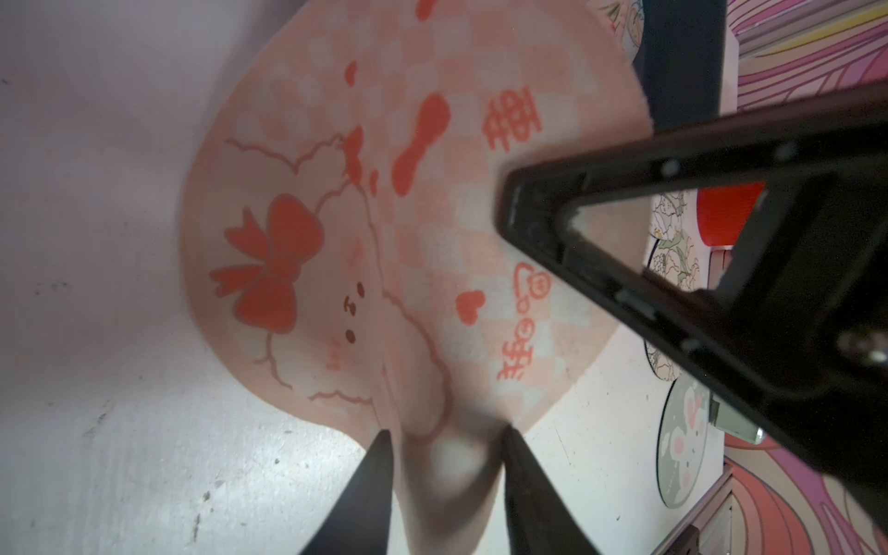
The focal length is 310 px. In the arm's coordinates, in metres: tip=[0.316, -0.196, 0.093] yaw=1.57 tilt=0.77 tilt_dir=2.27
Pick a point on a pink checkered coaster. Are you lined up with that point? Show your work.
Pink checkered coaster: pixel (466, 89)
Going straight down, the gripper lands at: (445, 448)
Gap right in the image ~ -0.008 m (measured in the arm's xy plane; from this camera angle, the point appears right of the landing spot)
Gap up in the image ~ 0.091 m
Image right, in the arm's axes = (cos(yaw), sin(yaw)) = (cos(1.57), sin(1.57)) = (0.001, 1.000)
Image up, in the arm's axes = (-sin(yaw), cos(yaw)) = (-1.000, 0.001)
Move = gap right * image right + gap up * image up = -0.008 * (0.001, 1.000) + 0.091 * (-1.000, 0.001) = (-0.091, -0.008) m
New position = tip + move = (0.316, -0.196) + (-0.091, -0.008) = (0.225, -0.204) m
Distance to move = sqrt((-0.091)**2 + (-0.008)**2) = 0.091 m
Lined up (within 0.02 m)? 0.091 >= 0.02, so no
